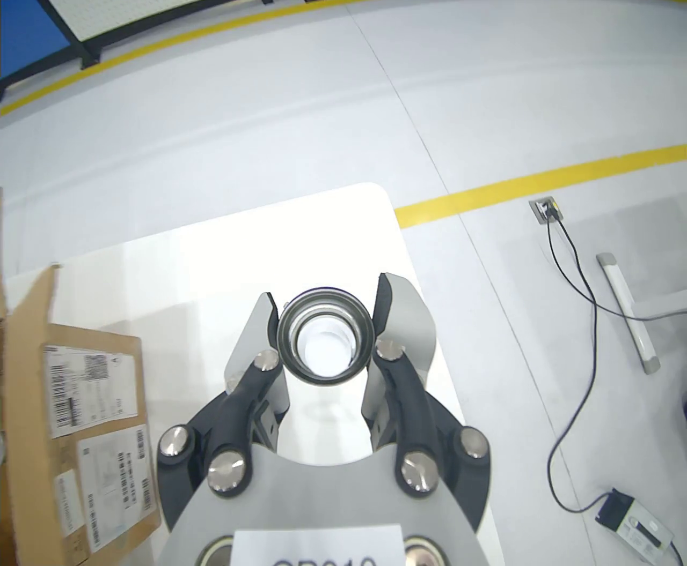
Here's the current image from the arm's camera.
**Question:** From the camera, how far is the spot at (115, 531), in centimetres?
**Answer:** 22.0 centimetres

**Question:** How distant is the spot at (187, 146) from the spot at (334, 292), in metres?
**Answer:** 1.482 metres

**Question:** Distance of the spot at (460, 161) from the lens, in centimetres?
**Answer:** 115.3 centimetres

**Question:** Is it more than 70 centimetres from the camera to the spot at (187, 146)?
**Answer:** yes

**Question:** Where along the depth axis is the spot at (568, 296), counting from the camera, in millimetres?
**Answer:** 942 millimetres

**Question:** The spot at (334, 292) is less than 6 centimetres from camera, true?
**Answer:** no

